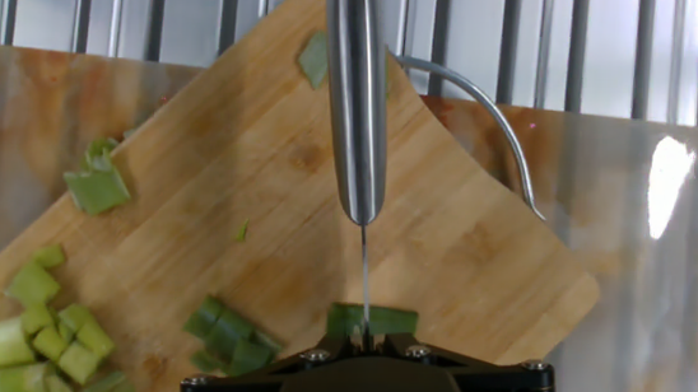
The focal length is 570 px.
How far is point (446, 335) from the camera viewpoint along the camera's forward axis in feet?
1.020

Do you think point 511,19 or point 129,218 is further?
point 511,19

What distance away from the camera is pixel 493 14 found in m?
0.332

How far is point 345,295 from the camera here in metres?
0.311

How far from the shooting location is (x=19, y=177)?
32.3cm

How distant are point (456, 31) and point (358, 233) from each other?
13.1 cm

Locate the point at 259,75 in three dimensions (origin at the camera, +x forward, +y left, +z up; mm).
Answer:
(312, 48, 65)

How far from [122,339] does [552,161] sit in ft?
0.839

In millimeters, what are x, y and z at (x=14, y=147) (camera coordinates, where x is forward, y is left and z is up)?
(323, 182, 27)

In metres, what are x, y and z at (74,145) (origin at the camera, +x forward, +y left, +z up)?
(0.324, 0.151, 0.028)

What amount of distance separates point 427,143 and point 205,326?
0.153 metres

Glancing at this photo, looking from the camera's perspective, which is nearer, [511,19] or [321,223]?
[321,223]

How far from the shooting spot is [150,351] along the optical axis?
309 mm

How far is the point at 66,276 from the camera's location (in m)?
0.309

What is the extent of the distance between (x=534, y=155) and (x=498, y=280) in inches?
2.98

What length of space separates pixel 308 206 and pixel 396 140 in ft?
0.196

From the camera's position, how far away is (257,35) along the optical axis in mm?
313

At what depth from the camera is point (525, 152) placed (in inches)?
12.93

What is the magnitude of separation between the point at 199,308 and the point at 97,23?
168 mm

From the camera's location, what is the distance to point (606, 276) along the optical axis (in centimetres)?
32.8
